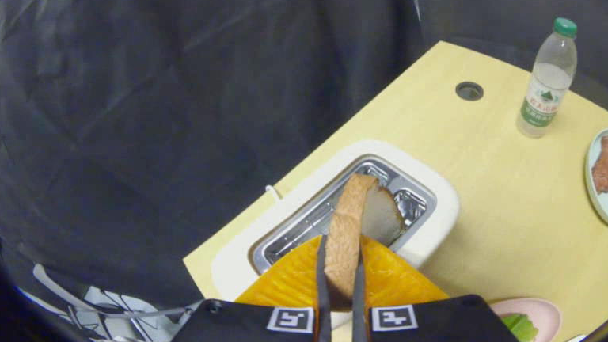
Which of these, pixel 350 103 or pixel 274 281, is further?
pixel 350 103

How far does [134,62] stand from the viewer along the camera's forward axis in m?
0.386

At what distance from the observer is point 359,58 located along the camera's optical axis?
0.602 metres

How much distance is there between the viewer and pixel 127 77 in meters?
0.399

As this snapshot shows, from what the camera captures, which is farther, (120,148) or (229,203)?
(229,203)

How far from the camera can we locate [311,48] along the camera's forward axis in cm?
53.6

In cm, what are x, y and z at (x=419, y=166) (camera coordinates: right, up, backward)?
(9.0, 0.2, -18.8)

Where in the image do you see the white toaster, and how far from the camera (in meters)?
[439,214], 0.162 meters

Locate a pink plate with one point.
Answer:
[542,316]

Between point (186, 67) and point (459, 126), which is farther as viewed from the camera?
point (186, 67)

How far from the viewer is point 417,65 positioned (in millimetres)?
485

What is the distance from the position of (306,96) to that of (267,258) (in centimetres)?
51.3

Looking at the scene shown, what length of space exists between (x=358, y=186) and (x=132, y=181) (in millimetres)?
616

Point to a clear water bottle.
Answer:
(549, 80)

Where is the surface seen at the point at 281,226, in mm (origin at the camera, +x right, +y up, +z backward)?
(-19, -51, -207)

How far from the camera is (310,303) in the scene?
8.3cm

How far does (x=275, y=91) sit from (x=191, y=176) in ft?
1.046

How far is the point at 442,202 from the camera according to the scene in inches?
6.48

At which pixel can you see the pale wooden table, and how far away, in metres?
(503,199), 0.280 metres

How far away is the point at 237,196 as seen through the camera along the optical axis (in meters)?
0.726

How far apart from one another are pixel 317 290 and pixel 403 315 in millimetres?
36
